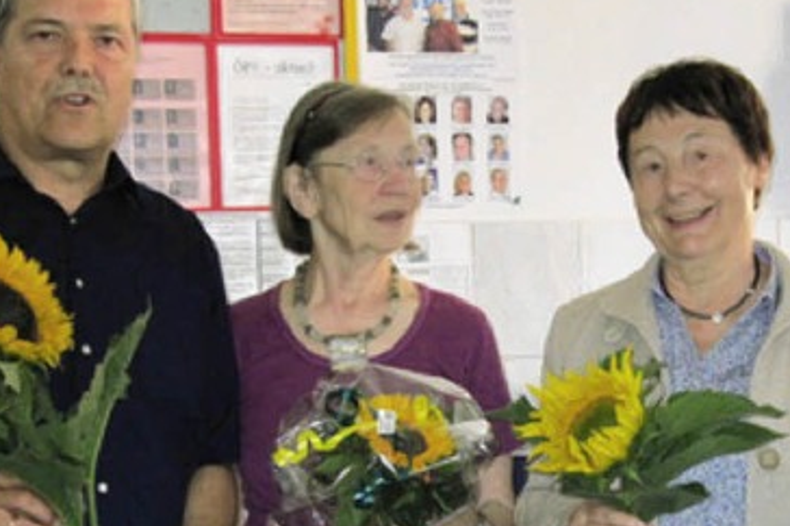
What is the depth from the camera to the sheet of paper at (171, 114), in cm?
257.0
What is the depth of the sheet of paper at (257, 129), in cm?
259.6
